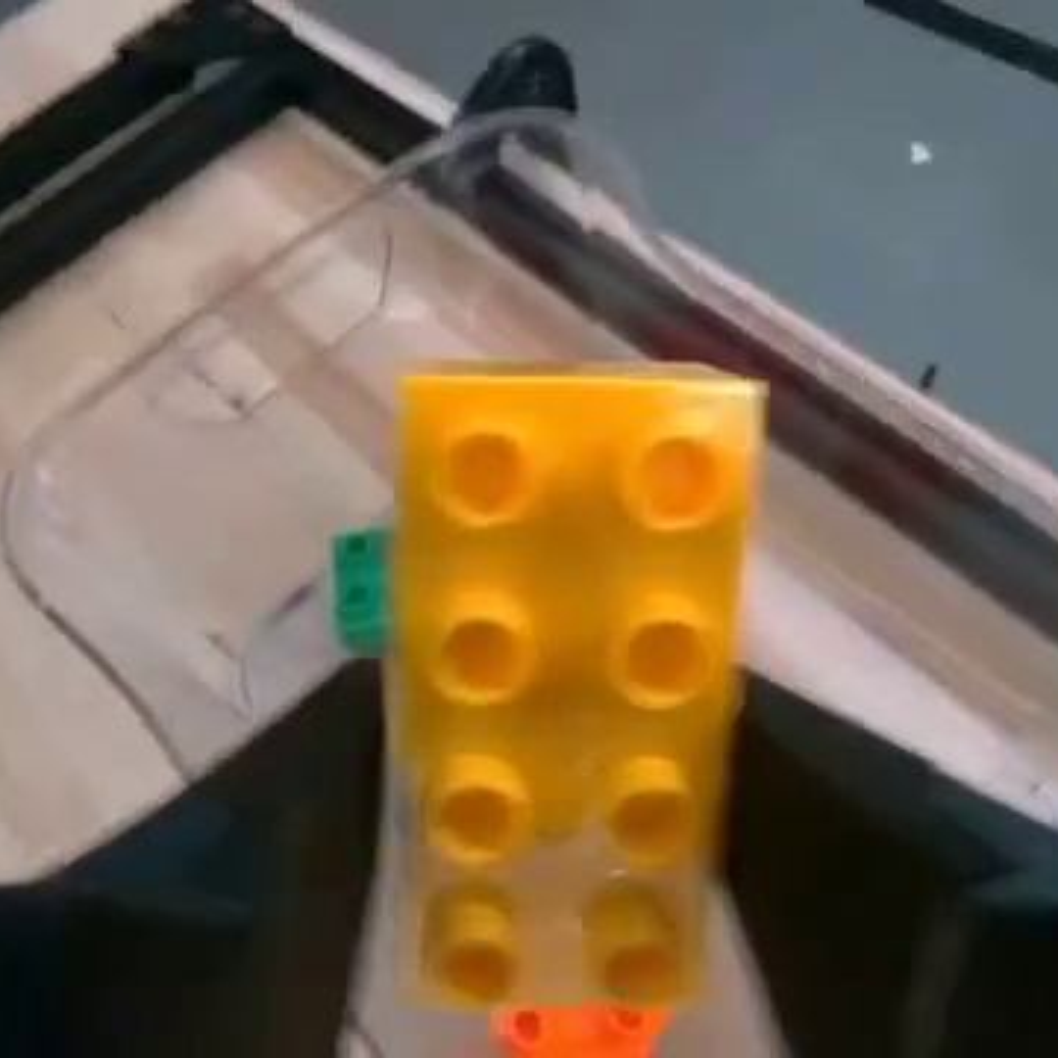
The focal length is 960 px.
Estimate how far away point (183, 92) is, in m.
0.424
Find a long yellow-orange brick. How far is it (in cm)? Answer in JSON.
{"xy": [565, 636], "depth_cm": 8.5}
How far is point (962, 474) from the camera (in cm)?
27.7
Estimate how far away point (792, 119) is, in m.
1.619
